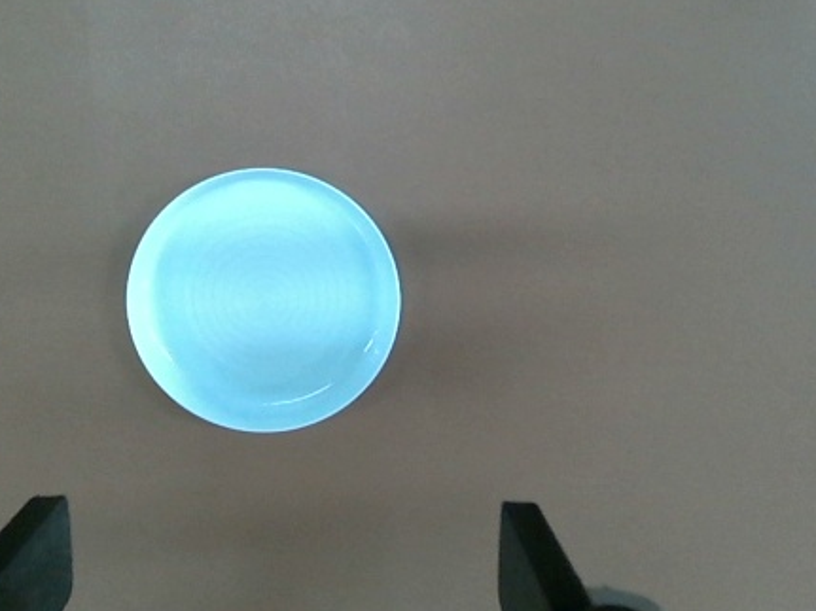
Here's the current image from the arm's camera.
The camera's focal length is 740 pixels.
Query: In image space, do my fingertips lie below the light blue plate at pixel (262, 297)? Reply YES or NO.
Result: YES
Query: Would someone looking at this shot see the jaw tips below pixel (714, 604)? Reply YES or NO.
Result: NO
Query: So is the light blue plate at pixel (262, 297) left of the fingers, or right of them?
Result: left
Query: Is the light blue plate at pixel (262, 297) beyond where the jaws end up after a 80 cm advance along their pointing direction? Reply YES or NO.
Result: NO
